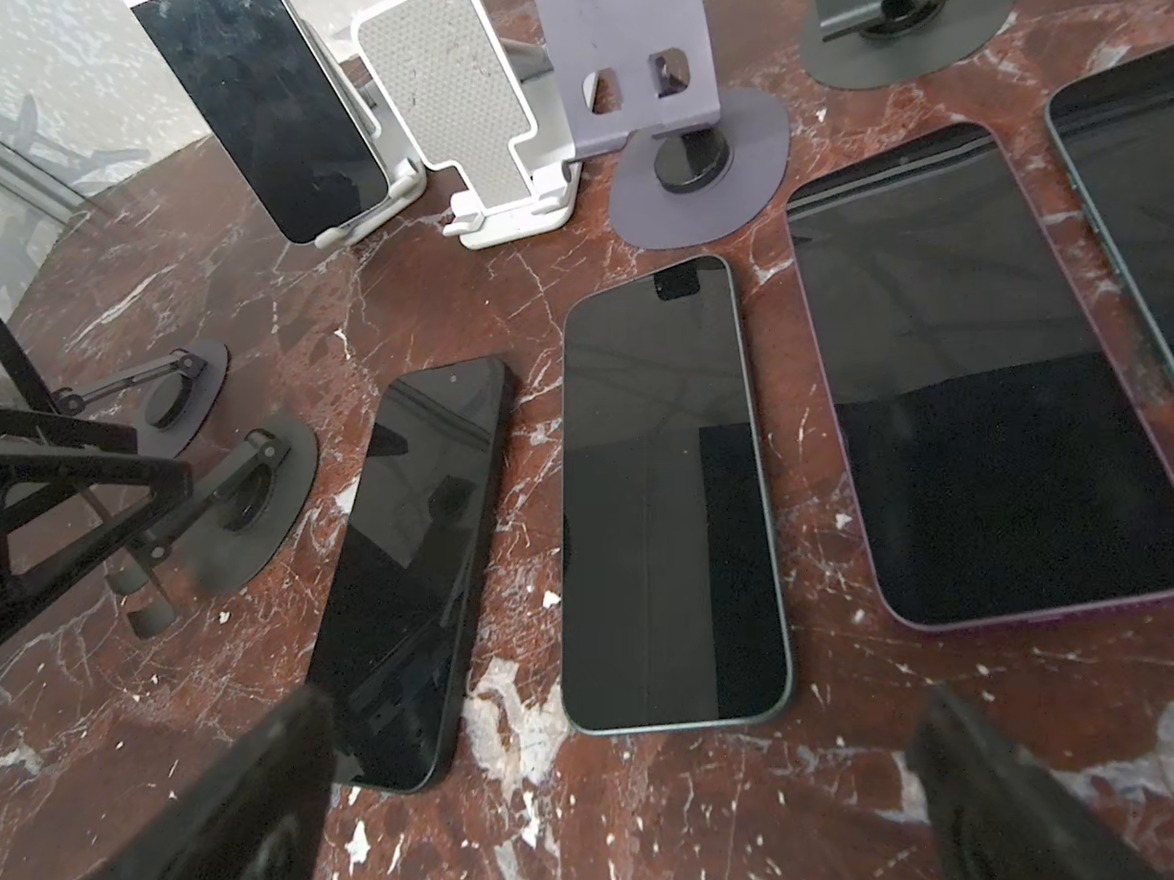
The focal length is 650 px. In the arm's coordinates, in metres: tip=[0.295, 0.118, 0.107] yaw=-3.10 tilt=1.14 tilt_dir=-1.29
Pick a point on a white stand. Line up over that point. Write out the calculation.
White stand: at (400, 182)
Spot straight below the gripper: (788, 769)
Gap right in the picture ≈ -0.165 m
Gap up in the picture ≈ 0.265 m
Picture right, in the arm's axes = (cos(yaw), sin(yaw)) = (cos(-3.10), sin(-3.10)) = (-0.999, -0.042)
Picture up, in the arm's axes = (-sin(yaw), cos(yaw)) = (0.042, -0.999)
Move = gap right × picture right + gap up × picture up = -0.165 × (-0.999, -0.042) + 0.265 × (0.042, -0.999) = (0.176, -0.258) m
Goal = tip + move = (0.295, 0.118) + (0.176, -0.258) = (0.471, -0.140) m
Distance to move = √(0.176² + (-0.258)²) = 0.312 m
Lined up already (within 0.02 m)? 0.312 ≥ 0.02, so no
